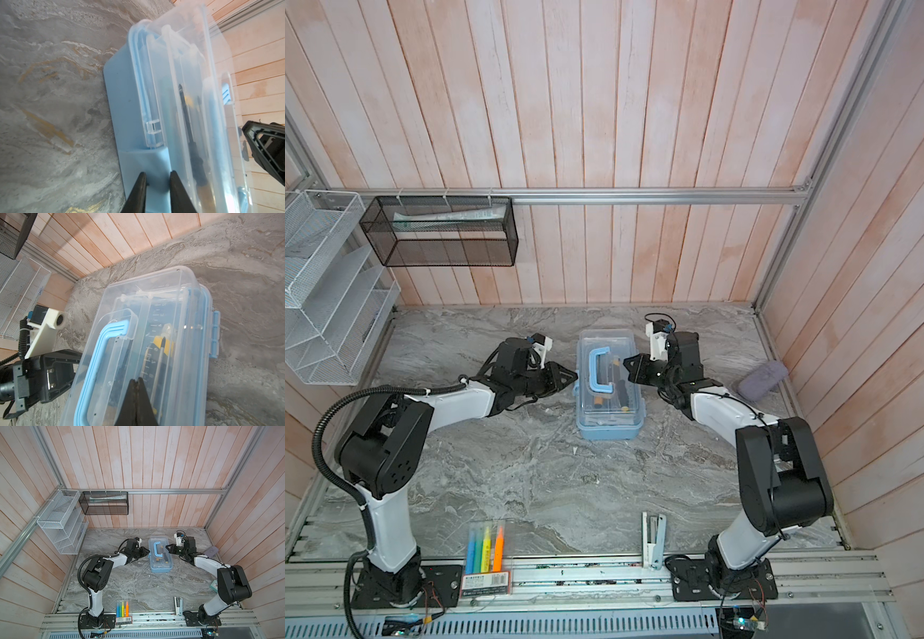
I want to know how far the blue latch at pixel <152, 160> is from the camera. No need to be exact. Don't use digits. four inches
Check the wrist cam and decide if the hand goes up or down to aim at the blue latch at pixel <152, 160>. up
